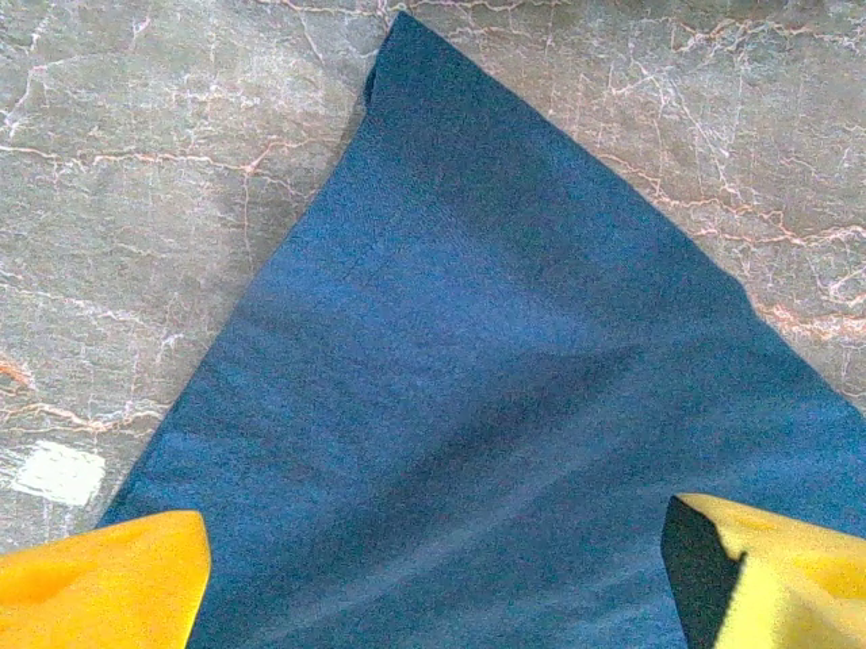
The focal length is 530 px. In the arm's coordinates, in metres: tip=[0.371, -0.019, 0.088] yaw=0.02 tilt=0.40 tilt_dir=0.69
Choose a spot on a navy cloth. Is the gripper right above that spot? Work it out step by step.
Navy cloth: at (430, 440)
Spot straight below the gripper: (359, 392)
Error right in the image ~ 0.022 m
Error up in the image ~ -0.019 m
Image right, in the arm's axes = (cos(yaw), sin(yaw)) = (cos(0.02), sin(0.02)) = (1.000, 0.020)
Image up, in the arm's axes = (-sin(yaw), cos(yaw)) = (-0.020, 1.000)
Move = error right * image right + error up * image up = 0.022 * (1.000, 0.020) + (-0.019) * (-0.020, 1.000) = (0.022, -0.019) m
New position = tip + move = (0.371, -0.019) + (0.022, -0.019) = (0.393, -0.038) m
Length of the move = sqrt(0.022**2 + (-0.019)**2) = 0.029 m
Lined up (within 0.02 m)? 0.029 >= 0.02, so no
